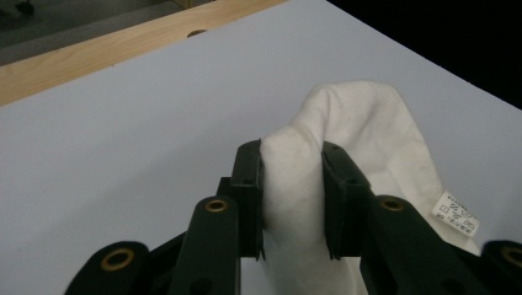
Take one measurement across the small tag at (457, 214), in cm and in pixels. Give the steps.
True size ≈ 1.2 cm
Edge pixels: (451, 225), (463, 206)
Size in the image = √((463 − 451)² + (225 − 206)²) = 22 px
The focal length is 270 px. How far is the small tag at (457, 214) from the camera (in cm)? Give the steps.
Depth = focal length × true size ÷ size in the image = 270 × 1.2 ÷ 22 = 14.7 cm
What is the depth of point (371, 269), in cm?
6.9
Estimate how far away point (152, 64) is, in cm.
33.6
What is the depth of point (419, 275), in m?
0.048
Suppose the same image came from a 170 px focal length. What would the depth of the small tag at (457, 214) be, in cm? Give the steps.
Depth = focal length × true size ÷ size in the image = 170 × 1.2 ÷ 22 = 9.3 cm
